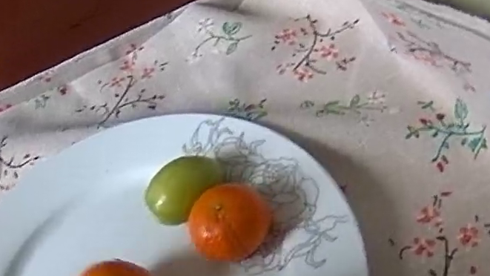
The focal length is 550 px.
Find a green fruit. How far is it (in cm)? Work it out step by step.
Location: (188, 176)
Edge pixels: (154, 214), (208, 157)
Apparent size = √((208 − 154)² + (214 − 157)²) = 79 px
True size ≈ 3.5 cm
Distance = focal length × true size ÷ apparent size = 550 × 3.5 ÷ 79 = 24.4 cm
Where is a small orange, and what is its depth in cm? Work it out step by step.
Location: (229, 219)
Edge pixels: (199, 252), (258, 192)
Apparent size = √((258 − 199)² + (252 − 192)²) = 84 px
True size ≈ 3.4 cm
Distance = focal length × true size ÷ apparent size = 550 × 3.4 ÷ 84 = 22.3 cm
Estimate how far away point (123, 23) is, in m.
0.345
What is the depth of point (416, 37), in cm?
20.7
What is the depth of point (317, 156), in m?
0.253
